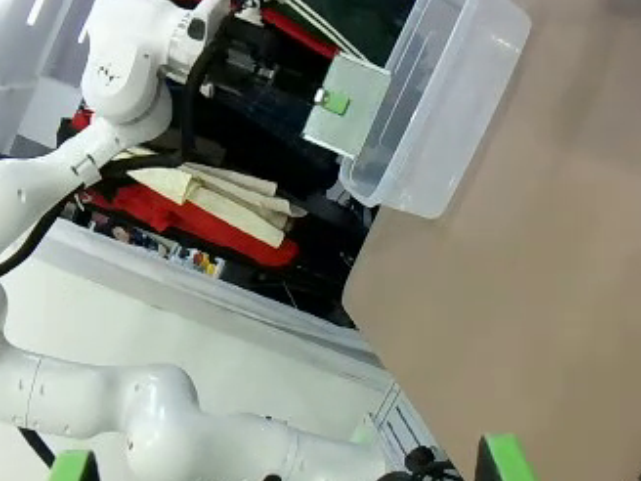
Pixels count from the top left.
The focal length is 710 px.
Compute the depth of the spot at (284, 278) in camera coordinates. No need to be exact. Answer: roughly 255 centimeters
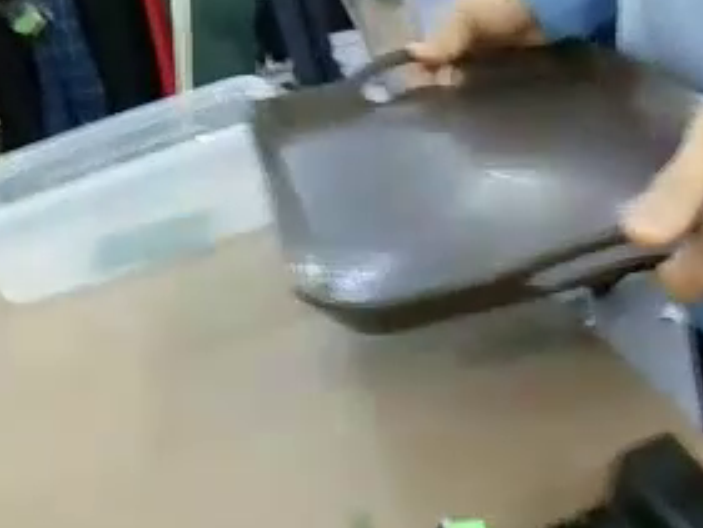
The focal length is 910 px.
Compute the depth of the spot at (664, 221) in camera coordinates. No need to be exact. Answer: roughly 35 centimeters
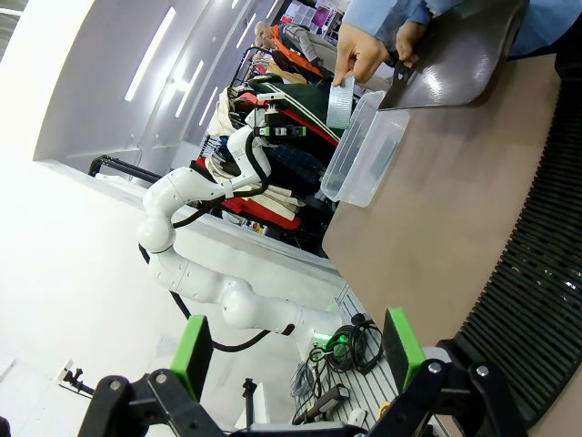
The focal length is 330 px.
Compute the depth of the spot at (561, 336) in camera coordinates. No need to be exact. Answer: roughly 25 centimeters
